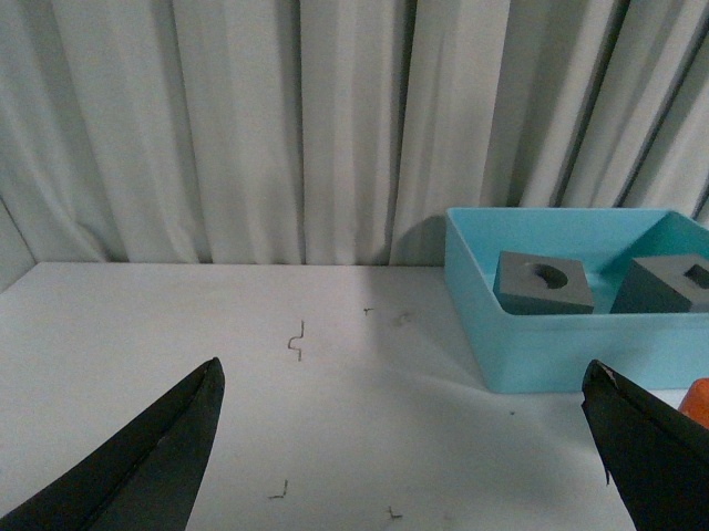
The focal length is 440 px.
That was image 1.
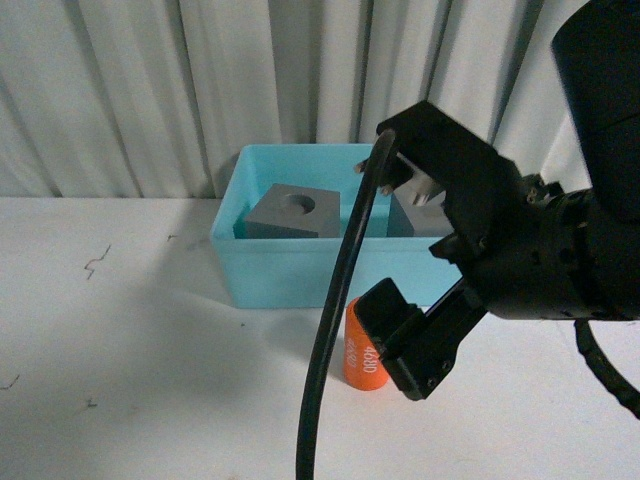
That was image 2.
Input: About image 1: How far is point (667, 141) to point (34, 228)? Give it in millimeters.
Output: 837
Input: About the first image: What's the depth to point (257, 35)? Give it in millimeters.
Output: 466
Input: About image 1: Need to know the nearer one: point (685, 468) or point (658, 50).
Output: point (685, 468)
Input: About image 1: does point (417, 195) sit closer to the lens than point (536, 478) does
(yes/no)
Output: no
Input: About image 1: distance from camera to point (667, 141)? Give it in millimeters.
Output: 541
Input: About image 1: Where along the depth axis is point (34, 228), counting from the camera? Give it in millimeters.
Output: 606
